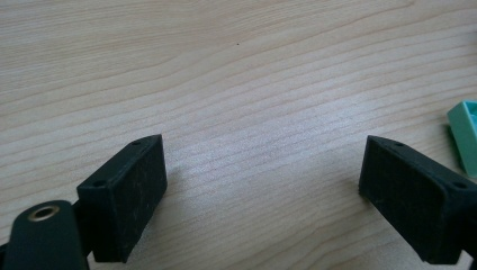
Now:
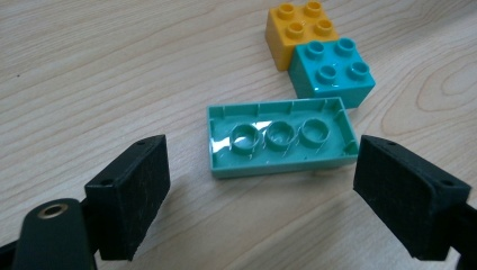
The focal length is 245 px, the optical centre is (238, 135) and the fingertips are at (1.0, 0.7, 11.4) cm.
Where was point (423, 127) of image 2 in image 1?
out of view
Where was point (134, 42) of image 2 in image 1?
[338, 26]
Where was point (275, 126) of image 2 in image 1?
out of view
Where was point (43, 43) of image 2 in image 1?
[252, 17]
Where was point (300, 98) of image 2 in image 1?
out of view
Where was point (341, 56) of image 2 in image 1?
out of view
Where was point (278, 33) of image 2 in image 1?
out of view
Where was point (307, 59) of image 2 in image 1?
out of view
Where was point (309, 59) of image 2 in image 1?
out of view
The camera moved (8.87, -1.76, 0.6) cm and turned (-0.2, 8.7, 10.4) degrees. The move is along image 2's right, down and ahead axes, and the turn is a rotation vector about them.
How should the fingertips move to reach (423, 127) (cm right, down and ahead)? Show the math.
Same point in image 1: out of view, so can't triangulate
Depth by eye ≈ 12.8 cm
Right of the camera = (x − centre x) × depth ÷ focal length = (423 − 238) × 12.8 ÷ 245 = 9.7 cm
Down from the camera = (y − centre y) × depth ÷ focal length = (127 − 135) × 12.8 ÷ 245 = -0.4 cm
From the fingertips = (right, down, depth) − fingertips = (9.7, -0.4, 12.8) − (1.0, 0.7, 11.4) = (8.7, -1.1, 1.4) cm
Would the fingertips close on that exact spot? no
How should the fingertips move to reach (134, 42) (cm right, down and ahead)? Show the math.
Same point in image 1: (338, 26)
Lens distortion: small
With the camera's turn undone = (338, 26) rotated by (0.2, -8.7, -10.4) degrees = (277, 17)
Shift in x = 277 − 134 = 143 px
Pixels from centre = 277 − 238 = 39 px
Depth = (focal length × move right − pixels from centre × move ahead) ÷ shift = (245 × 8.87 − 39 × 0.6) ÷ 143 = (2173.15 − 23.4) ÷ 143 = 2149.75 ÷ 143 = 15.0 cm
Right of the camera = (x − centre x) × depth ÷ focal length = (134 − 238) × 15.0 ÷ 245 = -6.4 cm
Down from the camera = (y − centre y) × depth ÷ focal length = (42 − 135) × 15.0 ÷ 245 = -5.7 cm
From the fingertips = (right, down, depth) − fingertips = (-6.4, -5.7, 15.0) − (1.0, 0.7, 11.4) = (-7.4, -6.4, 3.6) cm
Would the fingertips close on that exact spot? no
